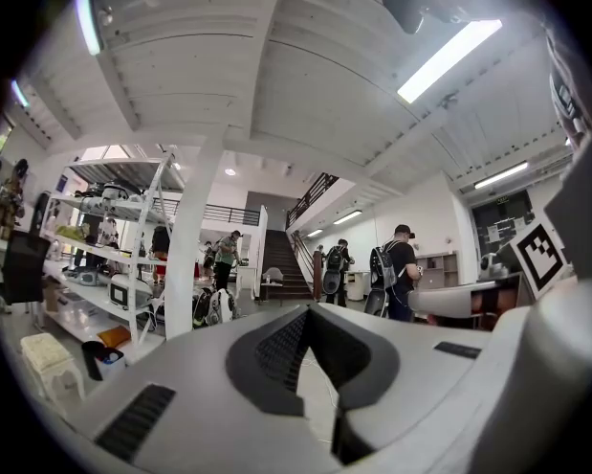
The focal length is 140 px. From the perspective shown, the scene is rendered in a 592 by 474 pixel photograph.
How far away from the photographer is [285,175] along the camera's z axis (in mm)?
7243

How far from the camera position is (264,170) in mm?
7002

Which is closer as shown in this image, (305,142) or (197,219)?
(197,219)

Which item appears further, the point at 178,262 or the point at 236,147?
the point at 236,147

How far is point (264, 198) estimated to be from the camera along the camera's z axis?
704.0 centimetres

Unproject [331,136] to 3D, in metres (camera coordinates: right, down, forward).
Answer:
(0.457, -1.326, 1.640)

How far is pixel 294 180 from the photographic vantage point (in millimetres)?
7498

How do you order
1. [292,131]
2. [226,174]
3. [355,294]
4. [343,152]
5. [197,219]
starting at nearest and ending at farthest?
[197,219] → [292,131] → [343,152] → [355,294] → [226,174]

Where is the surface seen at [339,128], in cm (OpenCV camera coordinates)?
(52.6, -134.9, 150.1)

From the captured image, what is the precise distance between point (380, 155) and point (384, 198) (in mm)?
1541

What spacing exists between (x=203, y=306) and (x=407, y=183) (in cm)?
389.3

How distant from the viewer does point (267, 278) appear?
2.793m

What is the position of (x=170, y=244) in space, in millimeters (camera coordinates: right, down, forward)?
(-1161, 75, 1111)

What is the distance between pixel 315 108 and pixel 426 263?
2867mm

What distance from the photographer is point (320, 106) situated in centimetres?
123.5

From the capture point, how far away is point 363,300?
314.9 centimetres

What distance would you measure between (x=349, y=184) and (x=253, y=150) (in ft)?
6.163

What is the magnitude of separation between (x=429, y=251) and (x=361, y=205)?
2049mm

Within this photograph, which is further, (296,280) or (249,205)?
(249,205)

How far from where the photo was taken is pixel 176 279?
1.083m

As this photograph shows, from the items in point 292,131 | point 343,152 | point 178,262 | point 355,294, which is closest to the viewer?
point 178,262

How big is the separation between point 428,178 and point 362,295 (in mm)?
2949

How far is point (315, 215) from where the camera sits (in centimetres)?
416.1
